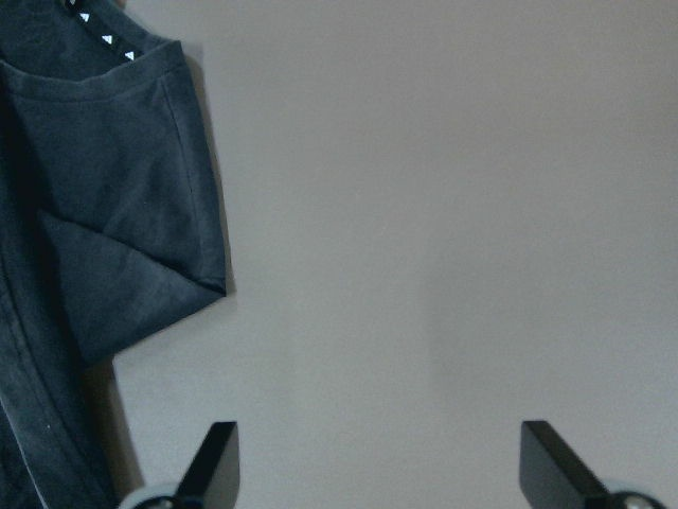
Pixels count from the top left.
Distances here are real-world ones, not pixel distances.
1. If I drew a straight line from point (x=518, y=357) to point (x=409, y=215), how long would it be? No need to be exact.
Close to 10 centimeters.
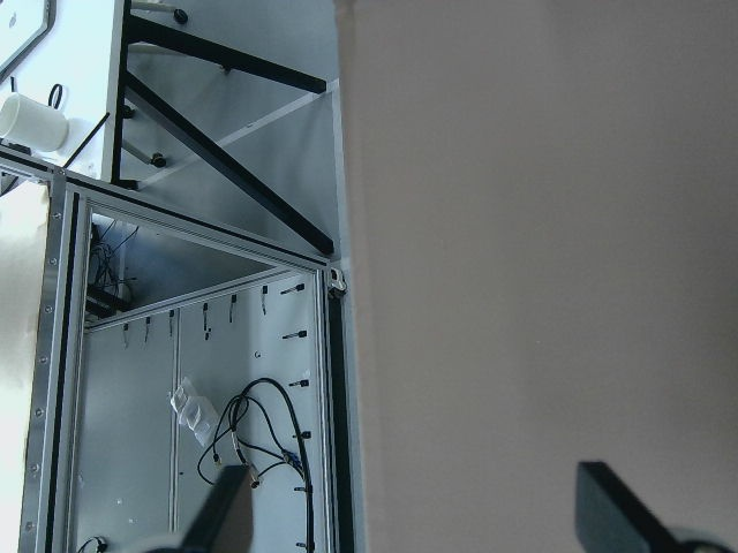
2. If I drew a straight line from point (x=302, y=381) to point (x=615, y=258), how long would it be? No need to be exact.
Close to 116 centimeters.
